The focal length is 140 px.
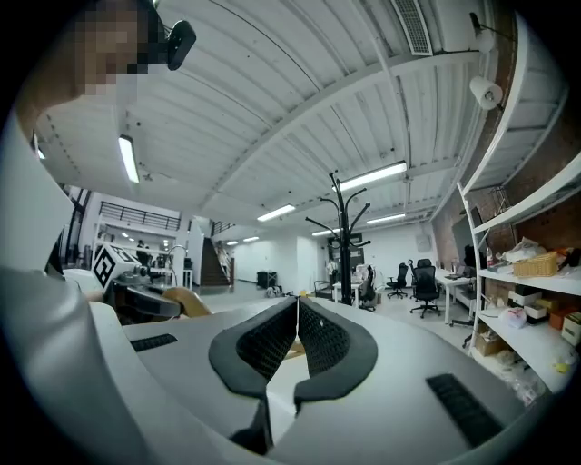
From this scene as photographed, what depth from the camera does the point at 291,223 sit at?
510.9cm

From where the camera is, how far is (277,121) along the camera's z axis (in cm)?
141.5

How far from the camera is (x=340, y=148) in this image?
1.826m

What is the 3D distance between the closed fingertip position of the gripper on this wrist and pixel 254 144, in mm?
2114

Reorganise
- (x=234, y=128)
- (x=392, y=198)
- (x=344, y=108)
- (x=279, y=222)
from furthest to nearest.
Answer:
(x=279, y=222) > (x=392, y=198) > (x=234, y=128) > (x=344, y=108)

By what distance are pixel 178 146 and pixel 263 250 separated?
460.0cm

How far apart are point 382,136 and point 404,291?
5088mm

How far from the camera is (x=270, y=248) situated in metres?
5.444

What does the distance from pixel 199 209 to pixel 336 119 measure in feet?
13.418

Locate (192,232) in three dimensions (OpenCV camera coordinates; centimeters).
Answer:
(-456.3, 5.5, 527.3)

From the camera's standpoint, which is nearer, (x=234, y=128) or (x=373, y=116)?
(x=373, y=116)

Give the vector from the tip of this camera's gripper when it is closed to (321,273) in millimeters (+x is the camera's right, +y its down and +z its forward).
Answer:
(1108, 1668, 5161)

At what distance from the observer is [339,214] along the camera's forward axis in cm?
71.8

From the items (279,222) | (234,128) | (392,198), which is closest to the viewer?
(234,128)

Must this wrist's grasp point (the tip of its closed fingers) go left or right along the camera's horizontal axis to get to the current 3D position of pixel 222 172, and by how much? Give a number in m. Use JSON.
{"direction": "left", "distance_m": 1.351}

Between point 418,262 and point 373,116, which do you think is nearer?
point 373,116

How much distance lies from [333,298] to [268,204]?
9.936ft

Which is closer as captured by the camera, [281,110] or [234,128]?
[281,110]

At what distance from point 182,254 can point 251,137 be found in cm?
334.3

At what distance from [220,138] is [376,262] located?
6159mm

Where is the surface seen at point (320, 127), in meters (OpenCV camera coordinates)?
(0.331, -1.330, 1.501)

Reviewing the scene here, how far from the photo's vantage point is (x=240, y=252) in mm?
6205

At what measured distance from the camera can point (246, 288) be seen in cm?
548.3

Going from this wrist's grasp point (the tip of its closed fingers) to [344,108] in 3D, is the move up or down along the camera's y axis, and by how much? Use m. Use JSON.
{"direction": "up", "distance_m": 1.459}

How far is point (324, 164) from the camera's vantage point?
221.9 centimetres

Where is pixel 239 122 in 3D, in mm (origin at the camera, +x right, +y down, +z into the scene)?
(-690, -1362, 1378)

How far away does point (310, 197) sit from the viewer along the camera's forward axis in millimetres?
3388
